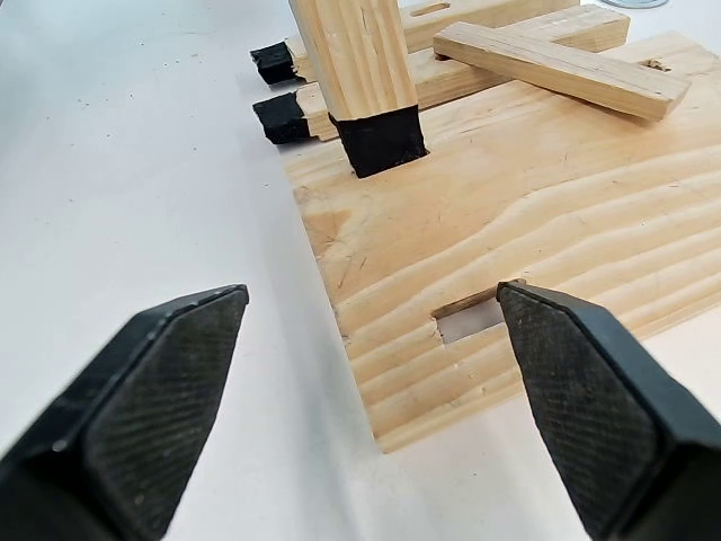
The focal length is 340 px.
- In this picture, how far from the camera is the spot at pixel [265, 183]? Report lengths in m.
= 0.205
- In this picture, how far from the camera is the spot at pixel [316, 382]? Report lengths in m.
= 0.141
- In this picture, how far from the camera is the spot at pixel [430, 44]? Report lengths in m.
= 0.235
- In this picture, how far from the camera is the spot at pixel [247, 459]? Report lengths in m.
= 0.129
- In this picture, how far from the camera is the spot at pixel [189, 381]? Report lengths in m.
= 0.072
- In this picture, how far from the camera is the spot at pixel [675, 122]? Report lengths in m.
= 0.157
